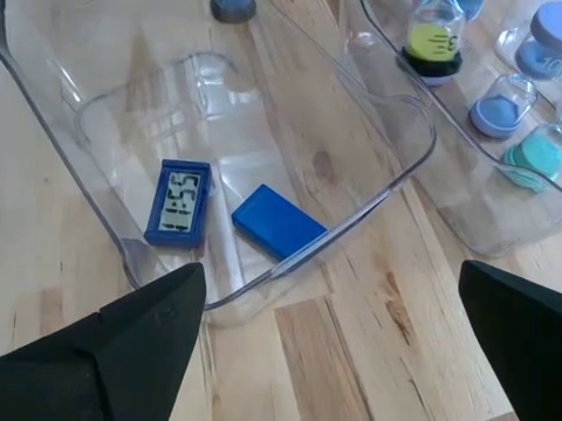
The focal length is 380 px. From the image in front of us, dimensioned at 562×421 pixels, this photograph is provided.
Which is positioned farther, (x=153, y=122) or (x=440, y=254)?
(x=153, y=122)

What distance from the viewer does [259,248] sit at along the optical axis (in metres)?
0.271

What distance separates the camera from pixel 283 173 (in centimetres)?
30.1

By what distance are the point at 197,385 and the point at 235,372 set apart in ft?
0.078

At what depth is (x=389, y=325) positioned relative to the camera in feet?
0.816

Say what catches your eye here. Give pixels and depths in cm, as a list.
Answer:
- blue block [276,220]: 26.0 cm
- dark blue flat rectangle [178,202]: 26.7 cm

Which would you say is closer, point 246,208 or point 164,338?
point 164,338

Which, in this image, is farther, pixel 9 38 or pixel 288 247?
pixel 9 38

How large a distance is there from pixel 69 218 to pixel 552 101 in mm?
425

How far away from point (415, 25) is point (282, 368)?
0.815ft

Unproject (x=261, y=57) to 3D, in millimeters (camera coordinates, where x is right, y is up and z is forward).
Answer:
(-18, 144, 359)

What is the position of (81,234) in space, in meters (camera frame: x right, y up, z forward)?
(-0.139, -0.017, 0.273)

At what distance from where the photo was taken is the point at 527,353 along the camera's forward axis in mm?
77

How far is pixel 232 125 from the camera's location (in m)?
0.321

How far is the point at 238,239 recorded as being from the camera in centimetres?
27.4

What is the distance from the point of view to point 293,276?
26.3 cm

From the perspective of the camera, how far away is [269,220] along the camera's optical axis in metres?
0.260

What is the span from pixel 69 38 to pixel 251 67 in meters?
0.171
